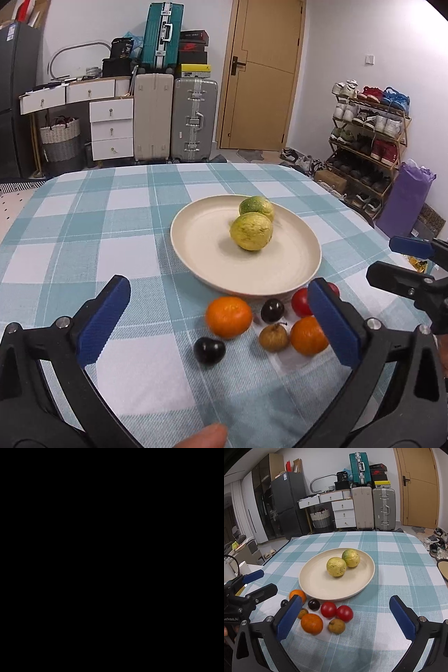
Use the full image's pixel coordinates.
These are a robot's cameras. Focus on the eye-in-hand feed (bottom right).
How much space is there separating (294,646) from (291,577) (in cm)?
21.4

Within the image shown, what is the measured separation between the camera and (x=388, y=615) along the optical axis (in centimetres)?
15.8

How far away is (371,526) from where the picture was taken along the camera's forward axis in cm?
160.4

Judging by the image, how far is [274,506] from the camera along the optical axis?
189.9cm

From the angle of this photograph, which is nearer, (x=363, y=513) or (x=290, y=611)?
(x=290, y=611)

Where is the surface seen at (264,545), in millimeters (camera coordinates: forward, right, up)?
(2656, -2208, 472)

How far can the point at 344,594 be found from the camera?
220 millimetres

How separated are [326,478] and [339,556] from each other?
2.061 m

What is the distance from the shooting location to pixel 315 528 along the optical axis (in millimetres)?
1953

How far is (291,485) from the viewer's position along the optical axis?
58.86 inches

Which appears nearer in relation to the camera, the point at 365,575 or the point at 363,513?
the point at 365,575

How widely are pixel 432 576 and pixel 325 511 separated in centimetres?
179.5

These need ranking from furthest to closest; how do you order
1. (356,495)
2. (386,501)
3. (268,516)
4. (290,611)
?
(268,516) > (356,495) > (386,501) > (290,611)

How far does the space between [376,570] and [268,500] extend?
107.49 inches

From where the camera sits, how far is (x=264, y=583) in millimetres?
321

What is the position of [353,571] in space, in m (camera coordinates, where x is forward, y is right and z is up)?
(0.275, 0.046, -0.030)

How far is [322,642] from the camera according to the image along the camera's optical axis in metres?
0.142
